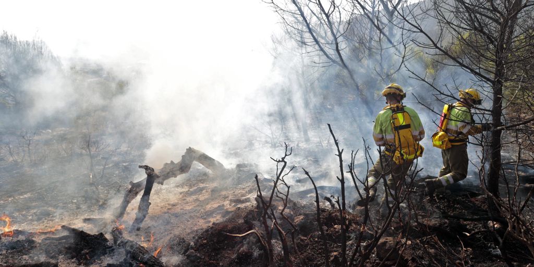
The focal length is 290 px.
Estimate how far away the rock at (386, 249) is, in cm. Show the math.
Edge pixels: (387, 237), (387, 261)
Real size ~ 24.2 cm
Apparent size = 261 - 237 = 24 px
Distance from the camera = focal length * real size / apparent size = 290 * 24.2 / 24 = 292.4 cm
